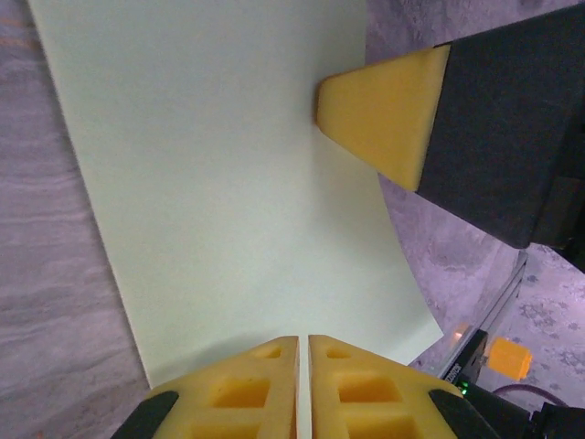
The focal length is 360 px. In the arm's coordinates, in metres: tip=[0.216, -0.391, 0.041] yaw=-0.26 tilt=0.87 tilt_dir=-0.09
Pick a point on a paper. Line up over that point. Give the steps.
Paper: pixel (247, 230)
Spot straight below the gripper: (237, 317)
Error right in the image ≈ 0.005 m
Error up in the image ≈ 0.027 m
Image right, in the arm's axes = (cos(yaw), sin(yaw)) = (cos(-0.26), sin(-0.26)) = (0.966, -0.257)
Image up, in the arm's axes = (-sin(yaw), cos(yaw)) = (0.257, 0.966)
Move = error right × image right + error up × image up = 0.005 × (0.966, -0.257) + 0.027 × (0.257, 0.966) = (0.012, 0.025) m
New position = tip + move = (0.216, -0.391) + (0.012, 0.025) = (0.228, -0.366) m
Length of the move = √(0.012² + 0.025²) = 0.028 m
Already lined up (within 0.02 m)? 0.028 ≥ 0.02, so no
